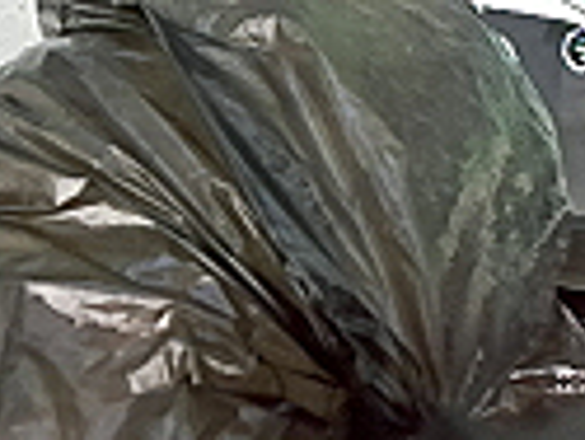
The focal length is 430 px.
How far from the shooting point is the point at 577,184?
521mm

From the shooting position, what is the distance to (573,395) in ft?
0.452

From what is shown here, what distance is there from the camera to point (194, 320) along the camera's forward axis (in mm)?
131

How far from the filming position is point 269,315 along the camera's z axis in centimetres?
13.0

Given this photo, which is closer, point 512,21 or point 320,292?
point 320,292

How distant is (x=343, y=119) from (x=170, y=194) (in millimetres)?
59

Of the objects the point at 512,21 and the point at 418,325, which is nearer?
the point at 418,325

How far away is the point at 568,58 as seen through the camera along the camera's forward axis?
0.547 m

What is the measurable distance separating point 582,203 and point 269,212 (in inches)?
21.37

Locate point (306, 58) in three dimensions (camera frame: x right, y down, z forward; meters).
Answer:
(0.005, -0.050, 0.132)

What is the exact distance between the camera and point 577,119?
541mm

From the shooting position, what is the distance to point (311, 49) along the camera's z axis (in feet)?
0.437

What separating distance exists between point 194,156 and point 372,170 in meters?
0.056

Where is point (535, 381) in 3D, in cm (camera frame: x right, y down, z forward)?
(8.0, 5.3, 13.7)

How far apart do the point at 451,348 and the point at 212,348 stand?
7.1 cm

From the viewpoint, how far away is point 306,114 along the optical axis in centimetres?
13.0

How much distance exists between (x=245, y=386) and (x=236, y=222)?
0.165 ft

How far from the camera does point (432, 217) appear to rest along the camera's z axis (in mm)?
130

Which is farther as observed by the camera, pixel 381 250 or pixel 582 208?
pixel 582 208

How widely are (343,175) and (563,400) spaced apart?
0.105 metres

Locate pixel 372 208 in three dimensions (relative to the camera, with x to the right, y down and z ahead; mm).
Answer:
(24, -4, 126)
